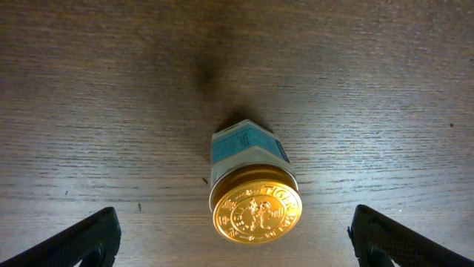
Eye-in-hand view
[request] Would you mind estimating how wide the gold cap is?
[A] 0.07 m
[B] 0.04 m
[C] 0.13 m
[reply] [B] 0.04 m
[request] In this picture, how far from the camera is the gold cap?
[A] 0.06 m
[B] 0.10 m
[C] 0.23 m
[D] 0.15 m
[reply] [B] 0.10 m
